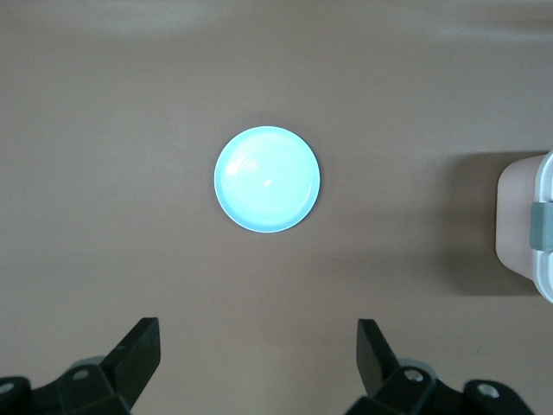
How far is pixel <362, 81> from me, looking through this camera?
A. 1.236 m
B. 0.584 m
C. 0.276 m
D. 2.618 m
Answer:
B. 0.584 m
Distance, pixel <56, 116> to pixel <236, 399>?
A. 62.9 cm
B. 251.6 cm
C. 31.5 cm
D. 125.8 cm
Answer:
A. 62.9 cm
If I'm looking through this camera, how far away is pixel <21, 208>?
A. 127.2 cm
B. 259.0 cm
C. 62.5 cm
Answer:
C. 62.5 cm
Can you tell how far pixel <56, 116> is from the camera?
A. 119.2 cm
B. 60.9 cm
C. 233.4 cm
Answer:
B. 60.9 cm
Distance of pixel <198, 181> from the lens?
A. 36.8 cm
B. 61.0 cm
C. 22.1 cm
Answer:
B. 61.0 cm
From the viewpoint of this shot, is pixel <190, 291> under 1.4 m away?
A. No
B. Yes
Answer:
B. Yes
